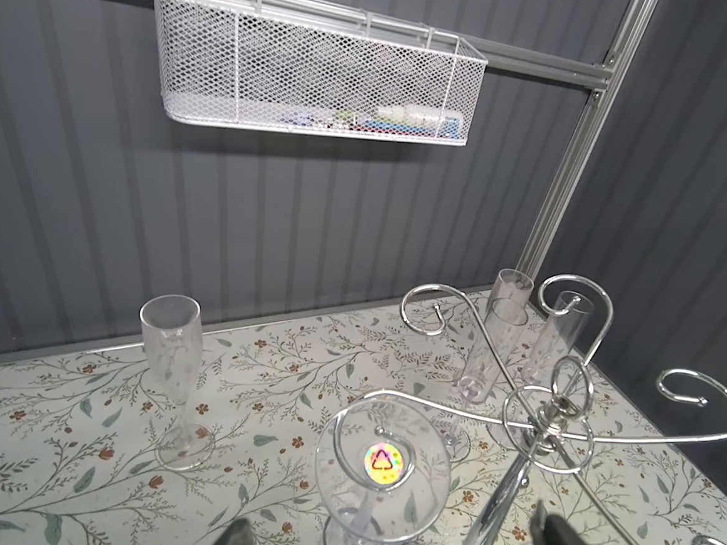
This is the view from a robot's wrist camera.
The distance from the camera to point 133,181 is 60.1 cm.
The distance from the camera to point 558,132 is 85.6 cm.
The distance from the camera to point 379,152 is 72.0 cm.
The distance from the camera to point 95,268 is 64.3 cm.
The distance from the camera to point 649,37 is 75.0 cm.
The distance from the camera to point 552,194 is 93.6 cm.
